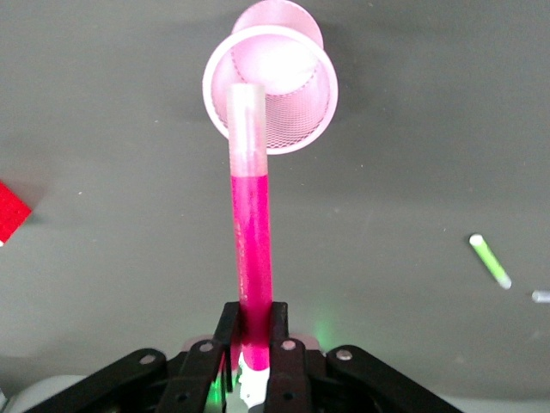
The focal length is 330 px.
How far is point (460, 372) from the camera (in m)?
0.728
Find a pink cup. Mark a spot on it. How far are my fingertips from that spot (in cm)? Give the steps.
Where the fingertips would meet: at (256, 336), depth ~ 16.4 cm
Pink cup: at (273, 51), depth ~ 29.4 cm
Ahead = object depth - fingertip depth = 29.4 - 16.4 = 13.0 cm
Right of the fingertips ~ 0.7 cm
Down from the fingertips ~ -20.3 cm
Straight-line distance = sqrt(ahead**2 + right**2 + down**2) = sqrt(13.0**2 + 0.7**2 + (-20.3)**2) = 24.1 cm
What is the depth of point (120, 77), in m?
0.316
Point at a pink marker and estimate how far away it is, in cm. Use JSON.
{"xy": [245, 98], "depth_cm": 12.1}
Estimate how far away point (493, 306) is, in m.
0.552
